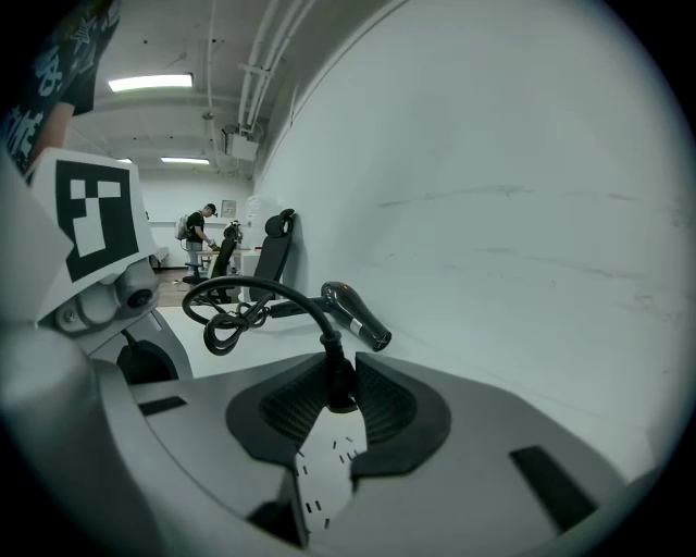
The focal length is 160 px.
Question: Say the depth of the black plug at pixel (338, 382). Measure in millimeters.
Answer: Roughly 100 mm.

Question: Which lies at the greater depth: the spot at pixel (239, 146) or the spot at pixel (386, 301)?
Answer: The spot at pixel (239, 146).

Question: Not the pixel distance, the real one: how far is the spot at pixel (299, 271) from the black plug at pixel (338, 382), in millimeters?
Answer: Roughly 868 mm.

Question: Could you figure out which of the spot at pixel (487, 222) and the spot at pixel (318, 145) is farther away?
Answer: The spot at pixel (318, 145).

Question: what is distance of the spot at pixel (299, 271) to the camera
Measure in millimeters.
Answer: Roughly 920 mm.

